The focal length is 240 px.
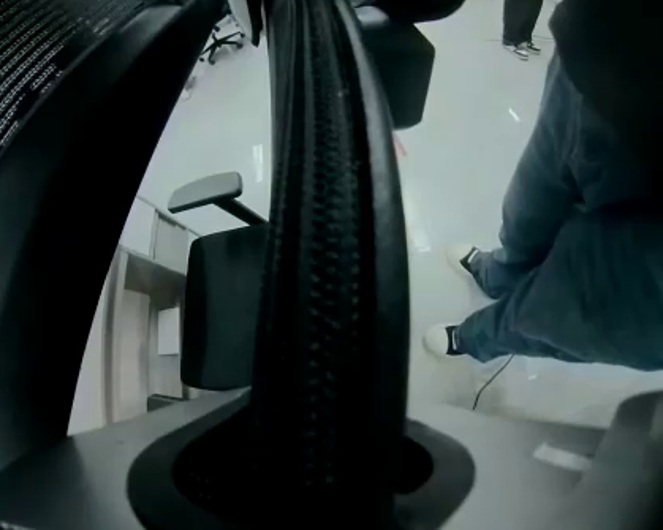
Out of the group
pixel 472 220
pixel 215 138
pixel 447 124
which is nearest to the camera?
pixel 472 220

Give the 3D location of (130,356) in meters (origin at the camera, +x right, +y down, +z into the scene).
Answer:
(-0.845, 0.399, 0.766)

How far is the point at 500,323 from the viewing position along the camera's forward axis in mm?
706

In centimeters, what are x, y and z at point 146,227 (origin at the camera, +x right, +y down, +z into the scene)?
(-64.2, -13.9, 68.3)

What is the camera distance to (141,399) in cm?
75.6

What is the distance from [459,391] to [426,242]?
2.136 ft

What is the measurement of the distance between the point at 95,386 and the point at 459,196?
1.565 metres

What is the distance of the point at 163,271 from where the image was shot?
762 millimetres

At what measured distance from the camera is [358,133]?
0.236 ft

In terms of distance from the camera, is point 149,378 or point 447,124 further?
point 447,124

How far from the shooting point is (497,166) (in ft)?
3.750

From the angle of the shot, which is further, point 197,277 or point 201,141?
point 201,141

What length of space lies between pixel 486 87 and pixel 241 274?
6.389 feet

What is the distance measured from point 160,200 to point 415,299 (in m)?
1.906

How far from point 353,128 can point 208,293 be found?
70.4cm

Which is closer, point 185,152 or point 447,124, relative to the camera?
point 447,124

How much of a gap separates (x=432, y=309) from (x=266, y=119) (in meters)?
1.692

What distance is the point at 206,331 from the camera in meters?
0.622

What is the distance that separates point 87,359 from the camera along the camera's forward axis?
40.6 cm

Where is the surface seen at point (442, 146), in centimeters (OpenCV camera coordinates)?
(62.9, -65.4, 123.4)

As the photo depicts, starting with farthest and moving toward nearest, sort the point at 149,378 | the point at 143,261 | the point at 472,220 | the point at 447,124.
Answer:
the point at 447,124 → the point at 472,220 → the point at 149,378 → the point at 143,261

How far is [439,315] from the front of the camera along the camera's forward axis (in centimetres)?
98.4

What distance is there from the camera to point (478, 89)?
132.8cm
